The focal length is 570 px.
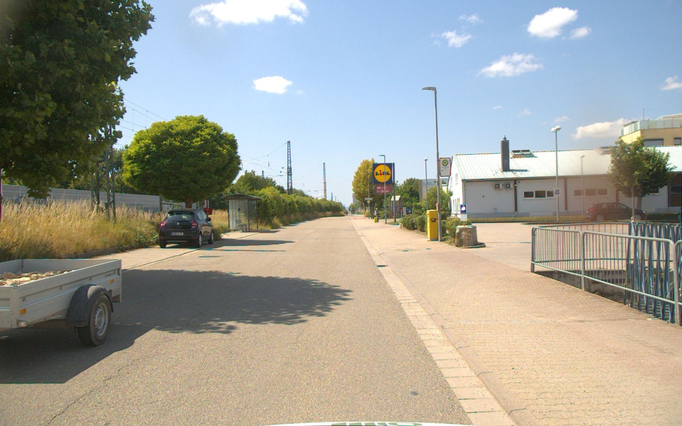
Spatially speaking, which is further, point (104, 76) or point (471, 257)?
point (471, 257)

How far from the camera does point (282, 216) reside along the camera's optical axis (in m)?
61.8

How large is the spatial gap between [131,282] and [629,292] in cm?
850

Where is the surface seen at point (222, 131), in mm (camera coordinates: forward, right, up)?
(28769, -6243, 3716)

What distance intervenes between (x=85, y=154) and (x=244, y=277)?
5.30 metres

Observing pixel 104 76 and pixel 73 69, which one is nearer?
pixel 73 69

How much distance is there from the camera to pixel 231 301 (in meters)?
9.57

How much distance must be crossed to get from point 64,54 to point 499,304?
9467 mm

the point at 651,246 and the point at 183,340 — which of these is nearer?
the point at 183,340

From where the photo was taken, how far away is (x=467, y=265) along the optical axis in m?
14.7

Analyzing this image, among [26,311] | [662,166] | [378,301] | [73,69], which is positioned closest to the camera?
[26,311]

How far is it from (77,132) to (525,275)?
9909 mm

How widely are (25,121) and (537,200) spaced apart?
5444cm

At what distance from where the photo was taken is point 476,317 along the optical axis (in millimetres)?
7857

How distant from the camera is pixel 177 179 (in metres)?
26.7

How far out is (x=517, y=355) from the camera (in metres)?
5.87

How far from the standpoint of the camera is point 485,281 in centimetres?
1155

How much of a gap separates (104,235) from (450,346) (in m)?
17.2

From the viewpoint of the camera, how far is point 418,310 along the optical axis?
8.75 metres

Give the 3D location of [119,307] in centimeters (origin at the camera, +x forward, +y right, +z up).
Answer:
(713, -282, -116)

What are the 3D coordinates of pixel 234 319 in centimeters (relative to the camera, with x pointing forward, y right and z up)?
(804, -157, -147)

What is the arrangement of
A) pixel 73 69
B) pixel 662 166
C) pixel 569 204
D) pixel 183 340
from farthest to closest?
pixel 569 204
pixel 662 166
pixel 73 69
pixel 183 340

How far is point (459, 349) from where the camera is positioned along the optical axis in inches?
249
